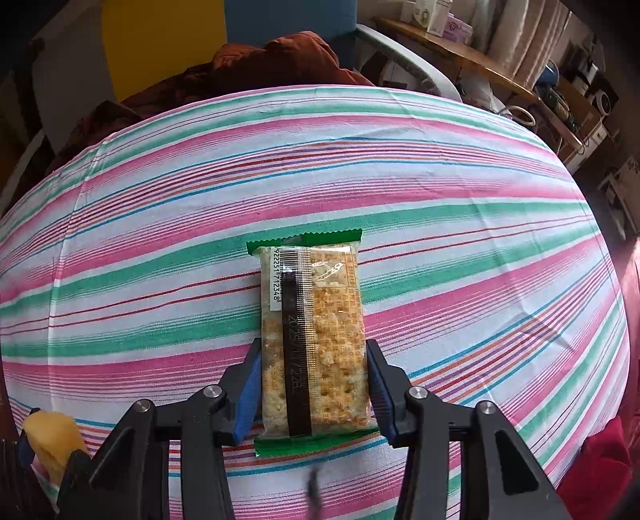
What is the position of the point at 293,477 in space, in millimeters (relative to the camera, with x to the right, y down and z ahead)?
(-12, 105, 98)

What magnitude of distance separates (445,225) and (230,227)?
0.486ft

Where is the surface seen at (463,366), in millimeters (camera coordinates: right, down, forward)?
(91, 54, 124)

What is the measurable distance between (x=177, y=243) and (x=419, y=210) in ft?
0.55

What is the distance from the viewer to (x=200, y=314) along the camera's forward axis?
0.13 m

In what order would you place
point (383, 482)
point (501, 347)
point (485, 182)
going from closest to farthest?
point (383, 482), point (501, 347), point (485, 182)

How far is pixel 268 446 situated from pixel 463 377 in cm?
11.7

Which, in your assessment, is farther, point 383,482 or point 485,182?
point 485,182

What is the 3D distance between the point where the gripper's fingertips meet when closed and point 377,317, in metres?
0.04

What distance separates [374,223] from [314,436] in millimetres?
127

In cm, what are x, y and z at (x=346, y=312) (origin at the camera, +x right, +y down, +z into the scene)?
(1.5, 1.5, 11.1)

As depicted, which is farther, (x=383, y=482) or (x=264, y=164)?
(x=264, y=164)

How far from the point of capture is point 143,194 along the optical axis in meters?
0.15

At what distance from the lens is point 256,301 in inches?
5.14

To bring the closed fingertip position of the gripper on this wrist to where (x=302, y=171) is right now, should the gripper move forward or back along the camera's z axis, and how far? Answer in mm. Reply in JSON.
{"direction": "forward", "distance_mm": 35}

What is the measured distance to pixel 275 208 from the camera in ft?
0.50

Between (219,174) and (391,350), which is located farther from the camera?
(219,174)

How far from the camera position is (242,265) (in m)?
0.14

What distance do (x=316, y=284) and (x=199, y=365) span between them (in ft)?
0.25

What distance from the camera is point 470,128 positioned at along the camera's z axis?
0.21m

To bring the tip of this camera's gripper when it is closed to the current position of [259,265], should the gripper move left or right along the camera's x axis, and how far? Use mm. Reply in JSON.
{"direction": "left", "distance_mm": 33}

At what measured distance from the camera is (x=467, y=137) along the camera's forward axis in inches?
8.11

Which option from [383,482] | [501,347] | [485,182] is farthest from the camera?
[485,182]

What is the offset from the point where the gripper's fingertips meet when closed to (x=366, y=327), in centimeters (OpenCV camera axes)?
(2.7, -1.0, 0.1)

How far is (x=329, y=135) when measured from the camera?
0.18 m

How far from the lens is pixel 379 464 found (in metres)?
0.10

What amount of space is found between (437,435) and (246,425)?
62 millimetres
